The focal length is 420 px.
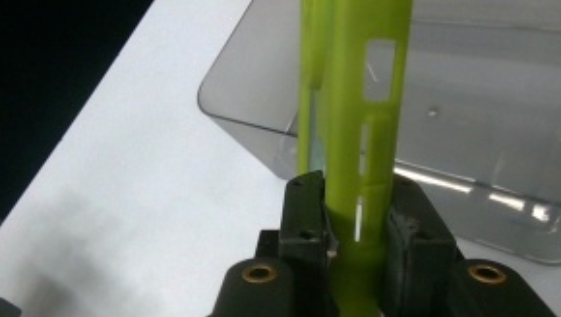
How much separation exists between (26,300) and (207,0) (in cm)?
37.2

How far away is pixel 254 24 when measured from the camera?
0.982 feet

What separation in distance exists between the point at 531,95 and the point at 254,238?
0.720ft

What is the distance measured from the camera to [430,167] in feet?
0.93

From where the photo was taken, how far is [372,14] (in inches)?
2.91

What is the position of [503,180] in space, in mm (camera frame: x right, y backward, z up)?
(140, -254, -14)

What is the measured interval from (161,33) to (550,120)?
0.43 m

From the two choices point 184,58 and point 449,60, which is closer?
point 449,60

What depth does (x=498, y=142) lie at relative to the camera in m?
0.27

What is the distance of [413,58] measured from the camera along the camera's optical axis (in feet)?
1.08

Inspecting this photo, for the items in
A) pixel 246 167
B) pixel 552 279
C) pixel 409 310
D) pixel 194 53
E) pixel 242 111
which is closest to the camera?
pixel 409 310

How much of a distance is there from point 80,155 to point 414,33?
0.37m

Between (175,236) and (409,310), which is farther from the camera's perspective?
(175,236)

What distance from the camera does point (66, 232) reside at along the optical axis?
16.98 inches

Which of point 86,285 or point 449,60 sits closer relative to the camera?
point 449,60

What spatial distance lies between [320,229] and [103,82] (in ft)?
1.69

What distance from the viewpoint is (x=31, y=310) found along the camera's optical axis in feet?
1.32

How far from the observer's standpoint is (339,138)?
0.08 meters

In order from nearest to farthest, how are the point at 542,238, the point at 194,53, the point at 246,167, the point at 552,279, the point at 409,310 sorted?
the point at 409,310
the point at 542,238
the point at 552,279
the point at 246,167
the point at 194,53

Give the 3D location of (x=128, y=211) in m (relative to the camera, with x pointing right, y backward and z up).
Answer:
(-0.142, -0.403, -0.051)

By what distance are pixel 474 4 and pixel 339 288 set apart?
0.31 metres

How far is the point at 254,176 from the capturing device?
351mm

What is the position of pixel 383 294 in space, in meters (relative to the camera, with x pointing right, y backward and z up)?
(0.022, -0.086, -0.029)
